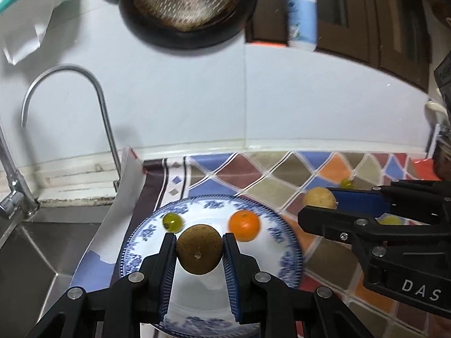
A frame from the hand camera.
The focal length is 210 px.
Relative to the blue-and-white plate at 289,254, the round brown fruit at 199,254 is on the left in the image.
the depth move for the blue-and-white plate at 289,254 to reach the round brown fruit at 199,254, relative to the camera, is closer
